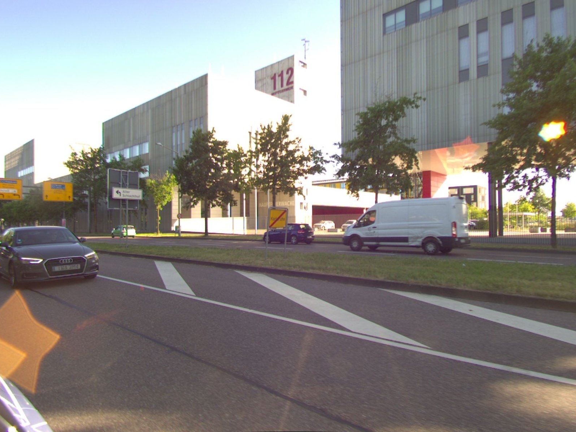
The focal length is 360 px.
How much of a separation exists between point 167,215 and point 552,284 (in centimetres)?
5551

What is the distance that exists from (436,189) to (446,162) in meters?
7.48

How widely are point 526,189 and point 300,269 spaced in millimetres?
15336

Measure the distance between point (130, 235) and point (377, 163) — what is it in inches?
1172

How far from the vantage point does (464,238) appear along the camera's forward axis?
47.8ft

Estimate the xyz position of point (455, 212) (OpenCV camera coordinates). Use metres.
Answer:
(6.86, -0.13, 14.53)

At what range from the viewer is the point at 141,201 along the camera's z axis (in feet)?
63.5

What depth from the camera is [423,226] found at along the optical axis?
50.4 feet

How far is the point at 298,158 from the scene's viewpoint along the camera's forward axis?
2934 cm

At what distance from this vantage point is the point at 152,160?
59636 millimetres

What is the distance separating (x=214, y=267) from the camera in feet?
36.4

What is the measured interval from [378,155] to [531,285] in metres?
18.0

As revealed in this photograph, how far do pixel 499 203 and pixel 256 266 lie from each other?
1063 centimetres

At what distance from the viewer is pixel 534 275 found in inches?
282

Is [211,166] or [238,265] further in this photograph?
[211,166]

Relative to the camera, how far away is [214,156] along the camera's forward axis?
3825 cm

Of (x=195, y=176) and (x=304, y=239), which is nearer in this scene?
(x=304, y=239)

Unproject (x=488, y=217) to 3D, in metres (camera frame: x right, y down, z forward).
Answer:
(7.76, 0.06, 13.74)

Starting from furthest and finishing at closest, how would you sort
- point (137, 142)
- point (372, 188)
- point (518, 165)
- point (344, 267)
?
1. point (137, 142)
2. point (372, 188)
3. point (518, 165)
4. point (344, 267)

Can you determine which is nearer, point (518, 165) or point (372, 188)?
point (518, 165)

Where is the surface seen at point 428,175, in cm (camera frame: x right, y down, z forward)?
(1592, -442, 4043)

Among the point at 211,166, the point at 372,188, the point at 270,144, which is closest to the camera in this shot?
the point at 372,188

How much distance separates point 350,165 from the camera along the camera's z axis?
82.8 ft
